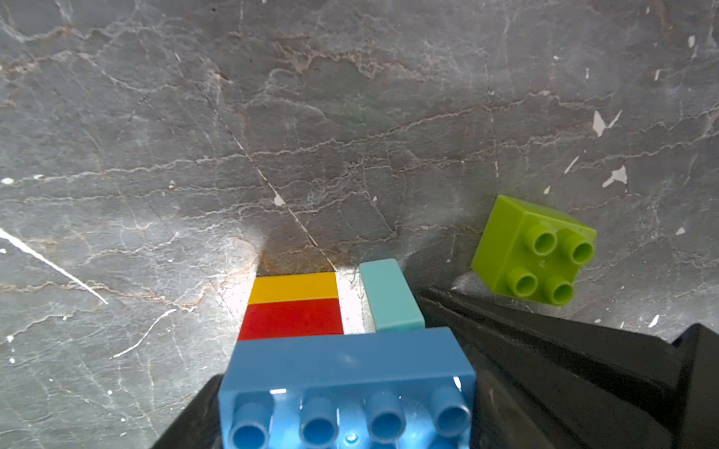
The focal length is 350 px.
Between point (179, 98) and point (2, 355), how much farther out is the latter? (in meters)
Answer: 0.023
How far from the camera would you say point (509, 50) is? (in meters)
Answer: 0.120
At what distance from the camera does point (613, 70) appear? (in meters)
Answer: 0.128
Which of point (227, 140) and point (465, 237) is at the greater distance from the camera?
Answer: point (465, 237)
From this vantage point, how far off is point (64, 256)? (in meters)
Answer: 0.123
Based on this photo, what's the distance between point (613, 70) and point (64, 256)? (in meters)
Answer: 0.212
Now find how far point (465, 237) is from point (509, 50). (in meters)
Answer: 0.067
